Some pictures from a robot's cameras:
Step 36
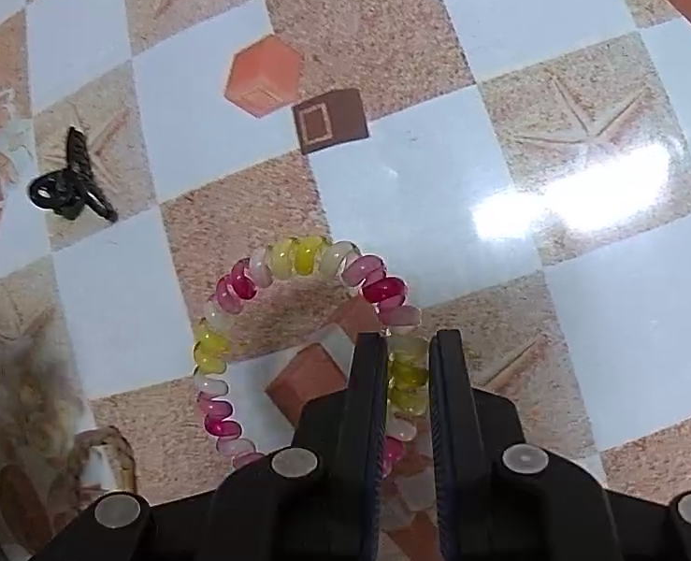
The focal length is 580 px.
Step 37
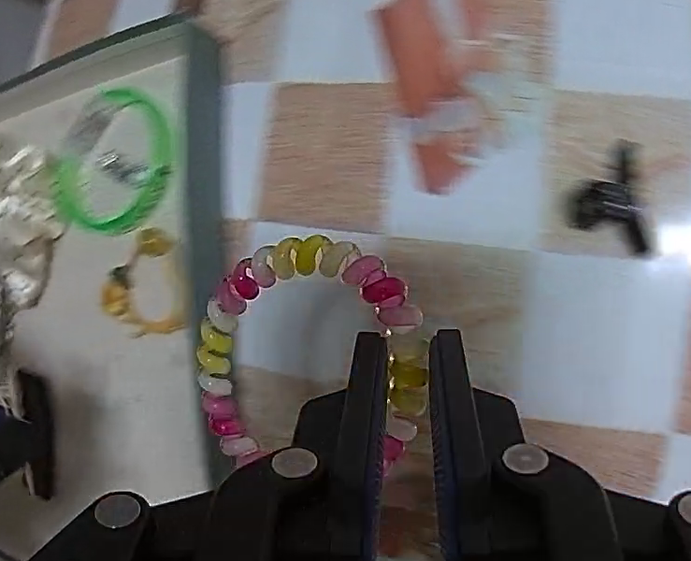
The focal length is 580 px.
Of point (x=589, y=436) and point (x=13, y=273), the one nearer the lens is point (x=589, y=436).
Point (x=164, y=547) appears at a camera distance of 69 mm.
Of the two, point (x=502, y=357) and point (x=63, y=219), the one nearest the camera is point (x=502, y=357).
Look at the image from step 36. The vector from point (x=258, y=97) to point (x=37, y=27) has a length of 139 mm.
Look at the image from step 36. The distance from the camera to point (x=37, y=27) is 237 mm.
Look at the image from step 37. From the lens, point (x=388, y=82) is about 238 mm away.
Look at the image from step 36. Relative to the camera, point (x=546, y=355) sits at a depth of 178 mm.
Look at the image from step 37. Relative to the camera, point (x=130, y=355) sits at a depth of 281 mm.
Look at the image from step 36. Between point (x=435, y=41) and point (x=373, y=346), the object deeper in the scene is point (x=435, y=41).
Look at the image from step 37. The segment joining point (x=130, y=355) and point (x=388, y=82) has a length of 184 mm.
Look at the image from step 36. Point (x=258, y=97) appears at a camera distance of 204 mm.
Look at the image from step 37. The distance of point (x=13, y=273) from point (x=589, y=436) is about 302 mm.
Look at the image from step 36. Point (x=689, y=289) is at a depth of 164 mm.
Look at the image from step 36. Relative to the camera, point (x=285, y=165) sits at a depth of 201 mm.
